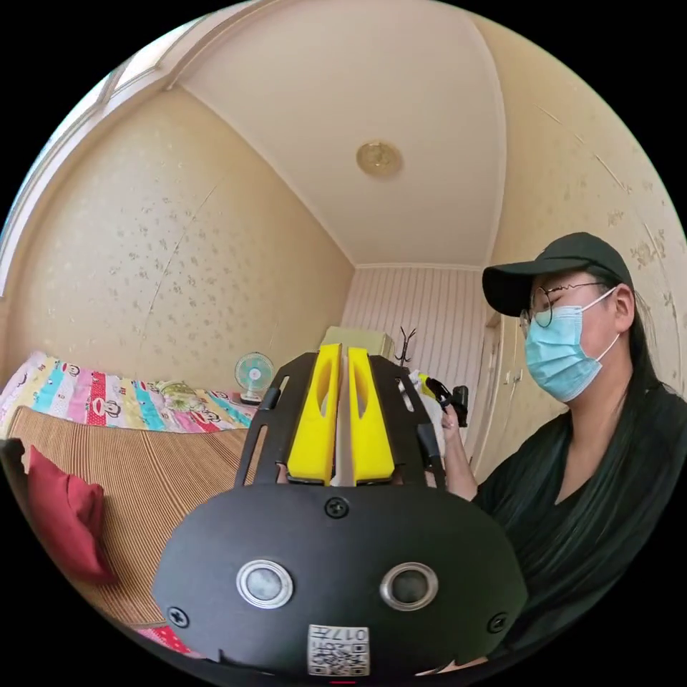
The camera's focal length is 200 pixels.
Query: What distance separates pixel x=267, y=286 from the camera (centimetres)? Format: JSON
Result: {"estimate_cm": 182.9}
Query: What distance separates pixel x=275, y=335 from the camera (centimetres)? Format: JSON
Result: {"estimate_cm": 204.4}
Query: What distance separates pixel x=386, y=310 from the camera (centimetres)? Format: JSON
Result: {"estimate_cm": 286.2}
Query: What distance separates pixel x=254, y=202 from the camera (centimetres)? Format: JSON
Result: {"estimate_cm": 145.3}
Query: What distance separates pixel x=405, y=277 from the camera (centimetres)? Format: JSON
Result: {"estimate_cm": 287.2}
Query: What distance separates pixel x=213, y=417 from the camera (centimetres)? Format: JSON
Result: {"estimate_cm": 104.1}
